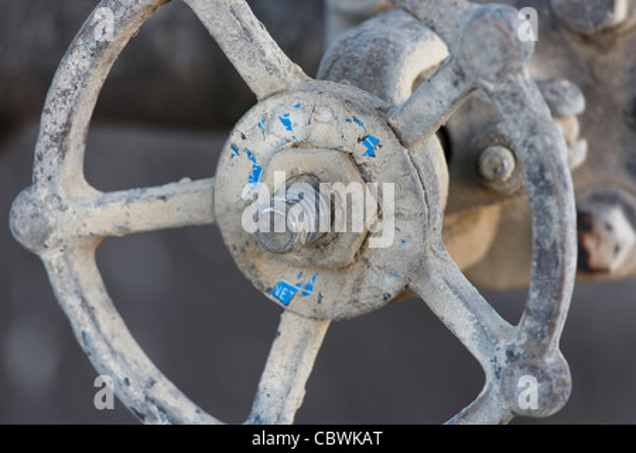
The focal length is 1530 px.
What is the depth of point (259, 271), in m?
0.554
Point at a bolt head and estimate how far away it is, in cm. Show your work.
Position in the image: (496, 164)
Edge pixels: (488, 180), (506, 147)
Apparent size = √((506 − 488)² + (180 − 147)²) = 38 px
Physical size ≈ 1.5 cm
Depth = focal length × physical size / apparent size = 1530 × 1.5 / 38 = 60.4 cm
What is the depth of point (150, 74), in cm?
77.5
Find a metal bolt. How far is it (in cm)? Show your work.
Position in the image: (293, 218)
Edge pixels: (257, 241), (324, 198)
Apparent size = √((324 − 257)² + (241 − 198)²) = 80 px
Physical size ≈ 2.6 cm
Depth = focal length × physical size / apparent size = 1530 × 2.6 / 80 = 49.7 cm
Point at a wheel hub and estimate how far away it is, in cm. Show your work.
Position in the image: (342, 184)
Edge pixels: (286, 94), (359, 312)
Apparent size = √((359 − 286)² + (312 − 94)²) = 230 px
Physical size ≈ 8.0 cm
Depth = focal length × physical size / apparent size = 1530 × 8.0 / 230 = 53.2 cm
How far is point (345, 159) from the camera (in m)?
0.525
